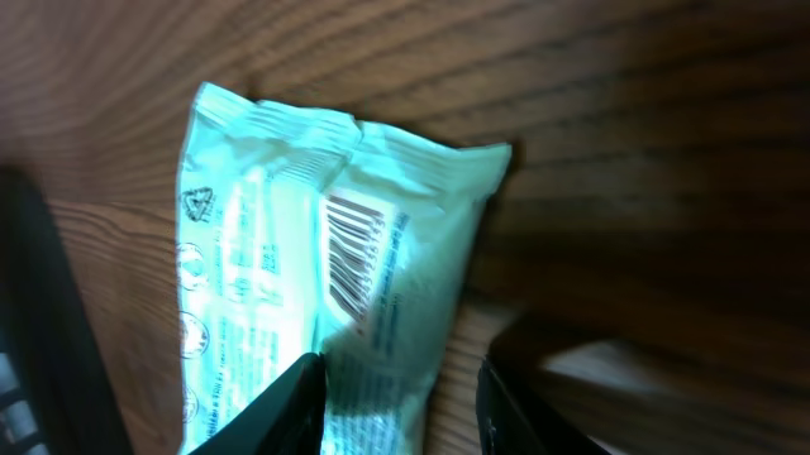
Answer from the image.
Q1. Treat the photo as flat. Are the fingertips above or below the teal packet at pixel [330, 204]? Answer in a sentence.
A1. In the photo, the fingertips are below the teal packet at pixel [330, 204].

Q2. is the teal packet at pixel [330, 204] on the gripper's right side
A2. No.

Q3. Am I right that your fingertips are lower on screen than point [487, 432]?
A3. No.

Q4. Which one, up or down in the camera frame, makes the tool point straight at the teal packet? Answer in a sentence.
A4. I'd say up.

